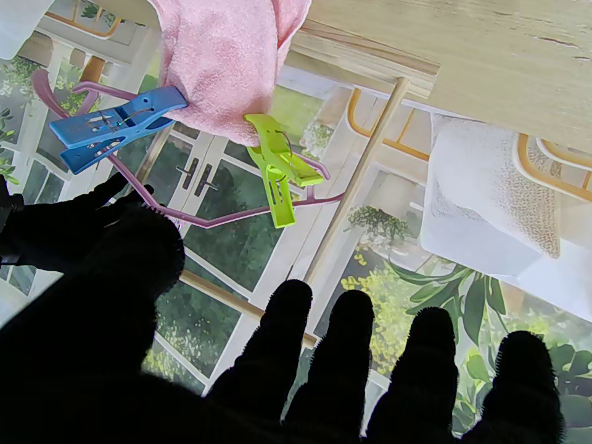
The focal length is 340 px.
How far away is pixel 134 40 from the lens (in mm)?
843

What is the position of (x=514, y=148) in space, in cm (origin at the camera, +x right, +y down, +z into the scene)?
(33.5, -11.3, 52.4)

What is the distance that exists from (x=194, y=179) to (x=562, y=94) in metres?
0.652

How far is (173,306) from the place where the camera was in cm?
72.0

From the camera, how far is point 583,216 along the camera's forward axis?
480 mm

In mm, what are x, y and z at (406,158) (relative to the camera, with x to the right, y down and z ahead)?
(191, -109, 591)

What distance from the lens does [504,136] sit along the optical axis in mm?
529

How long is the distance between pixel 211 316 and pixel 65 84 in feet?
2.490

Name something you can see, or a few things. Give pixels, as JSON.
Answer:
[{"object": "green peg", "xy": [275, 169]}, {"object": "blue peg", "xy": [113, 127]}]

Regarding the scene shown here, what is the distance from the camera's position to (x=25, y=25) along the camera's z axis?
862 mm

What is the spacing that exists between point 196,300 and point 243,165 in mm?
299

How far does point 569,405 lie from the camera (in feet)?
1.531

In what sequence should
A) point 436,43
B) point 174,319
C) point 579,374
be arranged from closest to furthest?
1. point 436,43
2. point 579,374
3. point 174,319

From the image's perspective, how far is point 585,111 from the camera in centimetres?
33.3

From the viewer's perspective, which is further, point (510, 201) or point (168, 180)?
point (168, 180)

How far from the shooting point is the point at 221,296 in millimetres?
452

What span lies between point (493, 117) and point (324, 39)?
0.237 m

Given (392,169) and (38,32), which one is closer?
(392,169)
